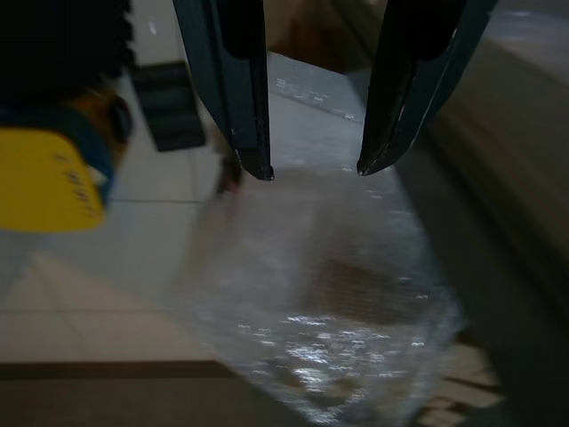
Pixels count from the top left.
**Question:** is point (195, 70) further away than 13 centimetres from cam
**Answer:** Nope

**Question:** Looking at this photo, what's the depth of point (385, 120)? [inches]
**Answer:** ~3.4 inches

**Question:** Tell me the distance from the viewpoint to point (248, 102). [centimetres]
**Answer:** ~7.5 centimetres

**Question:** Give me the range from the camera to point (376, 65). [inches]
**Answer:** ~3.5 inches

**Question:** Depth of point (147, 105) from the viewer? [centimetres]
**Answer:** ~79.6 centimetres

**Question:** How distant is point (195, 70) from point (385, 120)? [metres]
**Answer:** ~0.045 metres

